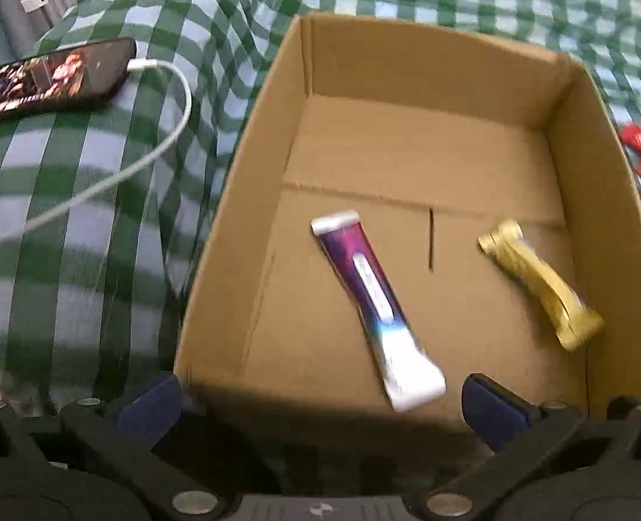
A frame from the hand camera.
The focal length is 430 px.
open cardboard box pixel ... column 598, row 209
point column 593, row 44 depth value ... 52.3 cm
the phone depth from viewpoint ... 26.3 cm
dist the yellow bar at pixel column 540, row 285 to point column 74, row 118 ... 36.4 cm
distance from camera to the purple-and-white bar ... 30.8 cm
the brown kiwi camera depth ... can't see any brown kiwi
